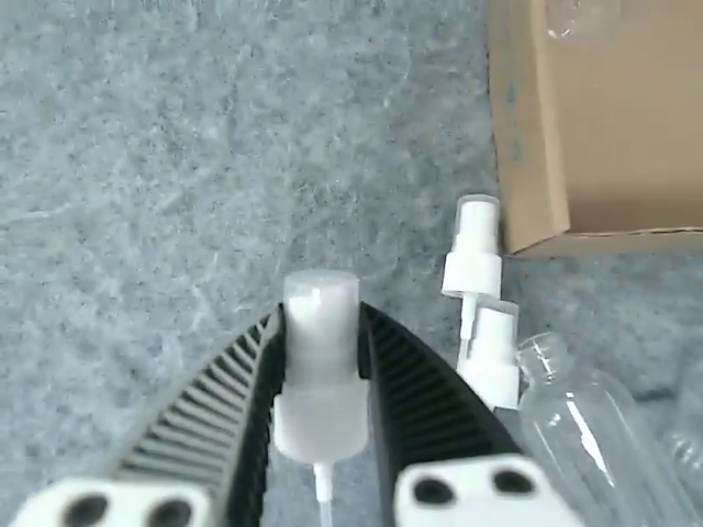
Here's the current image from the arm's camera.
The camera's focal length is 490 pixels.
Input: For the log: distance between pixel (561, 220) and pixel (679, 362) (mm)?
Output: 94 millimetres
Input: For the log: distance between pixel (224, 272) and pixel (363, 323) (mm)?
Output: 96 millimetres
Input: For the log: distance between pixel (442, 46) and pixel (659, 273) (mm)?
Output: 137 millimetres
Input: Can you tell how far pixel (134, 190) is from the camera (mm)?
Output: 217 millimetres
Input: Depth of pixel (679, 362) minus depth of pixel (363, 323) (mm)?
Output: 71 millimetres
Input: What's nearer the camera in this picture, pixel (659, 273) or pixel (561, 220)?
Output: Pixel (561, 220)
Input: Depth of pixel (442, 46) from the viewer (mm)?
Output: 228 millimetres
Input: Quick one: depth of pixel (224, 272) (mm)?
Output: 208 millimetres
